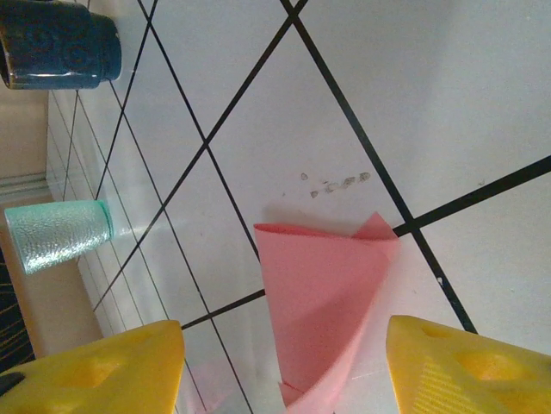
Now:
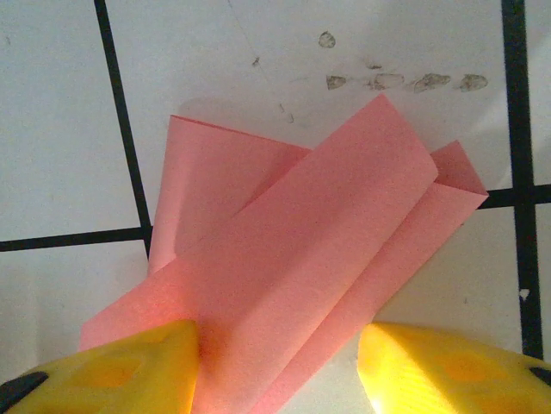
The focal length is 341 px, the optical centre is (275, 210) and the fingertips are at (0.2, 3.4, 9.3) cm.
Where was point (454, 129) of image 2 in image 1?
[369, 204]
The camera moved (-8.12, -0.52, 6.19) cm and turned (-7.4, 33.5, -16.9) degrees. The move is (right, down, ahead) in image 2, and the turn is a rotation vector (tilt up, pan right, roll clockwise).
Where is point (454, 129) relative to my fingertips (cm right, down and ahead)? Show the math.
In image 1: (369, 204)
Lens distortion: small
With the camera's turn undone = (369, 204) rotated by (7.4, -33.5, 16.9) degrees = (171, 156)
Disparity in x = 171 - 454 = -283 px
Pixels from centre = 171 - 275 = -104 px
Depth = (focal length · move right - pixels from centre · move ahead) / disparity = (341 · (-8.12) - (-104) · 6.19) / (-283) = (-2768.92 - (-643.76)) / (-283) = -2125.16 / (-283) = 7.5 cm
Right of the camera = (x - centre x) · depth / focal length = (454 - 275) · 7.5 / 341 = 3.9 cm
Down from the camera = (y - centre y) · depth / focal length = (129 - 210) · 7.5 / 341 = -1.8 cm
From the fingertips = (right, down, depth) - fingertips = (3.9, -1.8, 7.5) - (0.2, 3.4, 9.3) = (3.7, -5.2, -1.8) cm
If I closed now, would that point be between the fingertips? no
